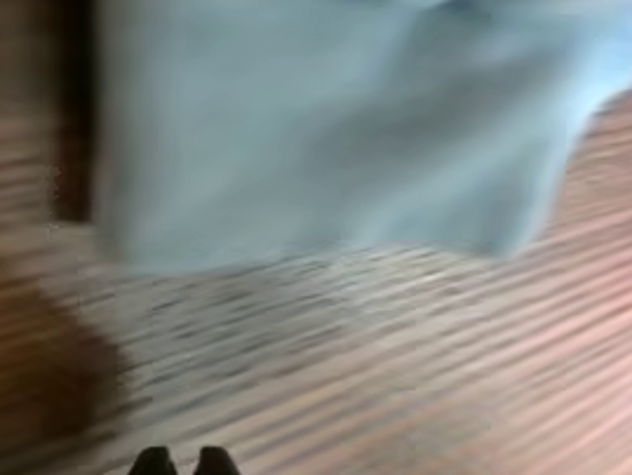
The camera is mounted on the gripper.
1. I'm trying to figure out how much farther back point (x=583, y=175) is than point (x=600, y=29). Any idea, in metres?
0.048
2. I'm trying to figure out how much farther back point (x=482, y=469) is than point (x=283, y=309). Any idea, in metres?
0.077
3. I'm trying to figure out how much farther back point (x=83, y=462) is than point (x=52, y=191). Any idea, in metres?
0.023
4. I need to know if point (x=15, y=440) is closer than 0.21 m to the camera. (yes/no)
yes
